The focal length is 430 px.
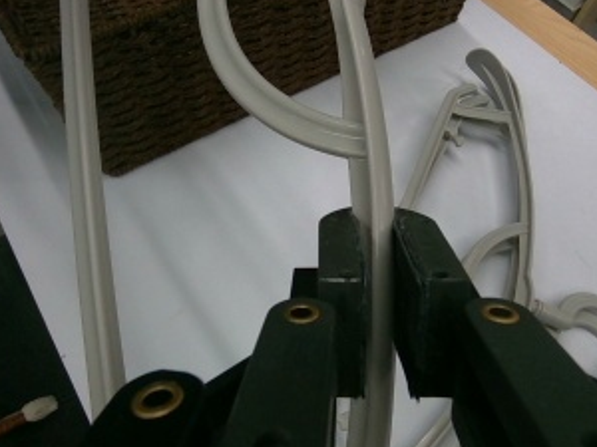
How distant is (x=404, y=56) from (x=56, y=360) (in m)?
0.375

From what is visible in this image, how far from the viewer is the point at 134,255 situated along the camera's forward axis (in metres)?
0.308

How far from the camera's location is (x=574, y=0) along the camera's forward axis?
1.292 meters

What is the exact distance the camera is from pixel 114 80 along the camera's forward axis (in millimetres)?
273

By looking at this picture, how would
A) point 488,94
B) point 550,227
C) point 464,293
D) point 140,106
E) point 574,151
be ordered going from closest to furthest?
1. point 464,293
2. point 140,106
3. point 550,227
4. point 574,151
5. point 488,94

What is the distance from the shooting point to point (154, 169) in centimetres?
34.3

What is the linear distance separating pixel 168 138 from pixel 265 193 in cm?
8.4

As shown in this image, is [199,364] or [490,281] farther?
[490,281]

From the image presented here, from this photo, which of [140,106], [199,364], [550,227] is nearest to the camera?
[199,364]

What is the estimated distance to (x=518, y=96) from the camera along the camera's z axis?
1.161 ft

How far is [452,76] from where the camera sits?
1.300ft

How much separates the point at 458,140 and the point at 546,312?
146 millimetres

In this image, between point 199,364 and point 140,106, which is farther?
point 140,106

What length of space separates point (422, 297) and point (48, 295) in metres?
0.287

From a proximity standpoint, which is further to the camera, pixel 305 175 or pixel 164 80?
pixel 305 175

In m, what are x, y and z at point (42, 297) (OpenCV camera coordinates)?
(-0.164, 0.047, 0.293)

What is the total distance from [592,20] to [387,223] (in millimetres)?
1753

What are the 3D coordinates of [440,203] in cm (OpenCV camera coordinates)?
(11.1, -1.6, 33.0)

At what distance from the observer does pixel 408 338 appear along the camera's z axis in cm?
8.2

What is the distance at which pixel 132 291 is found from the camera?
0.296 m

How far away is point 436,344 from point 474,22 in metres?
0.456

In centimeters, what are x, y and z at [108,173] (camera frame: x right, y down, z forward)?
(-14.0, -3.7, 33.2)

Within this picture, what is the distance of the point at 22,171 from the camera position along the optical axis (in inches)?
13.37
